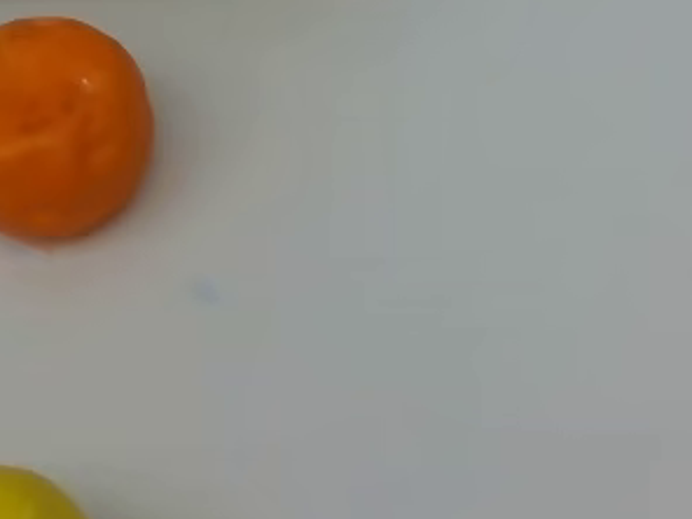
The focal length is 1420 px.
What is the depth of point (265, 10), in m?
0.535
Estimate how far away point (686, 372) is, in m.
0.415
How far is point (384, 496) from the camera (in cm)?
40.0
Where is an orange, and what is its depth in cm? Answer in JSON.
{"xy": [43, 127], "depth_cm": 44.5}
